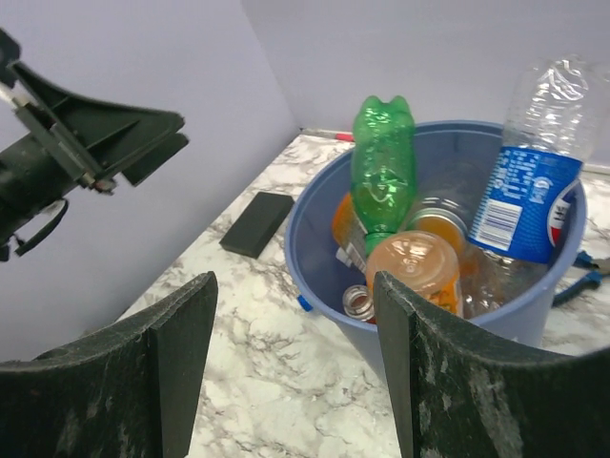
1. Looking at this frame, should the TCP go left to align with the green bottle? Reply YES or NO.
NO
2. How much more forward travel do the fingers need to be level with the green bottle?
15.5 cm
